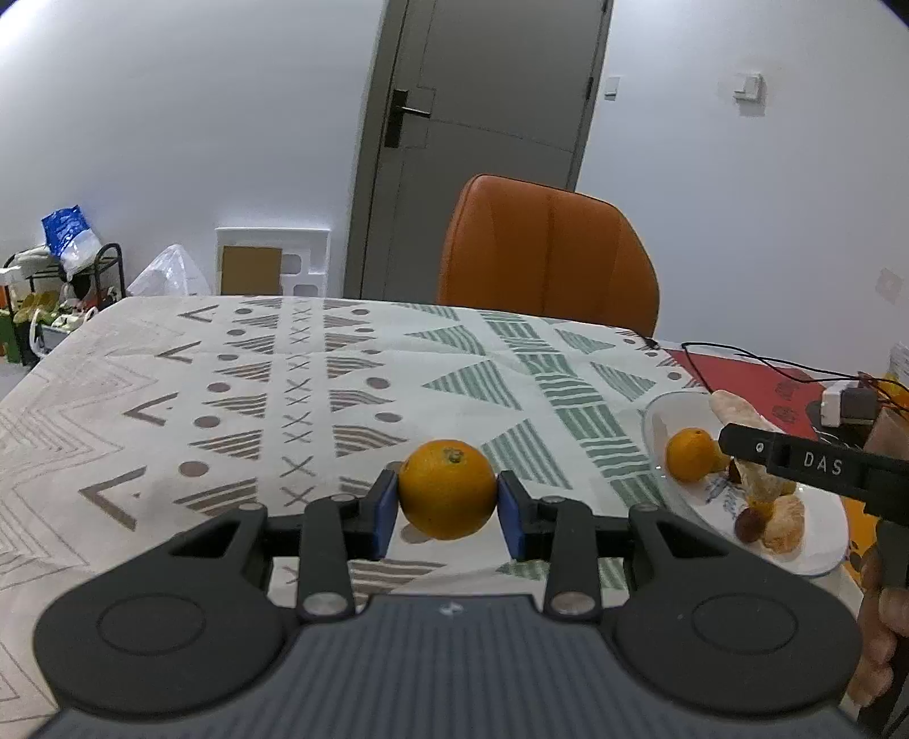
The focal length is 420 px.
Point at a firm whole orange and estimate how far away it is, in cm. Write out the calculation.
Pixel: (446, 483)
Edges: (447, 439), (447, 539)
Apparent size = 539 - 439 = 100 px
Physical size ≈ 3.5 cm
Distance = focal length * physical size / apparent size = 420 * 3.5 / 100 = 14.7 cm
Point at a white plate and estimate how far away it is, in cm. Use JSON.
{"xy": [711, 501], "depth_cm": 26.7}
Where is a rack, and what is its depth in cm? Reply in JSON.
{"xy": [105, 260], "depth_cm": 124.1}
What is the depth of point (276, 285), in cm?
153.4
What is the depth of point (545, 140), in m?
1.50
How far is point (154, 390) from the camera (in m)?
0.27
